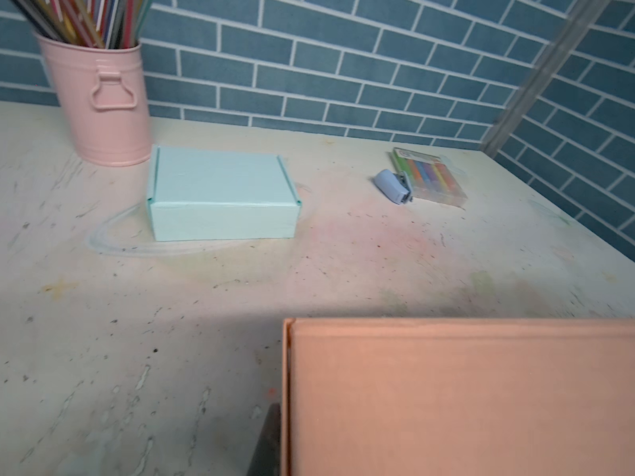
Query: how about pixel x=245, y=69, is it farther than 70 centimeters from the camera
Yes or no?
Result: No
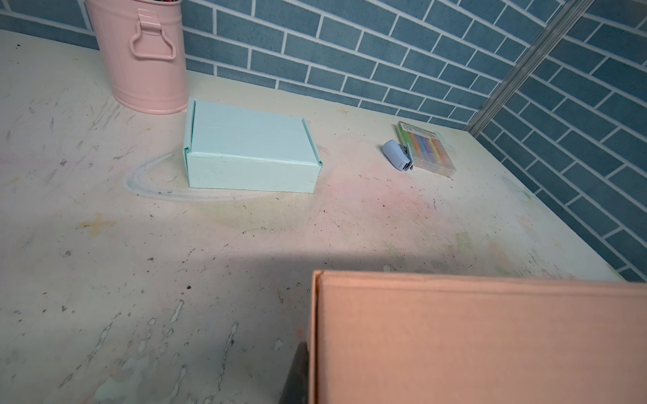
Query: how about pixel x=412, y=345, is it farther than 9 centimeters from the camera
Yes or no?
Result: No
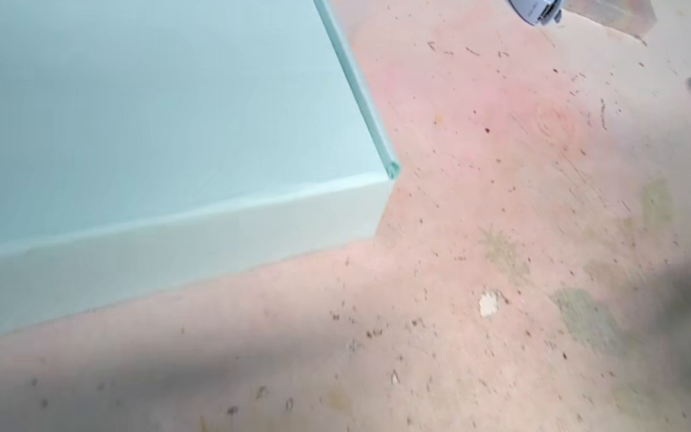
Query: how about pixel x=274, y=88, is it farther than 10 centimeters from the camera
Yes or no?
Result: Yes
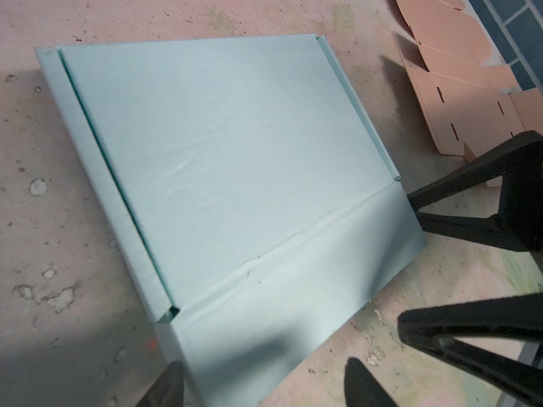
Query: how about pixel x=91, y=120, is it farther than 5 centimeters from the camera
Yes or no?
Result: Yes
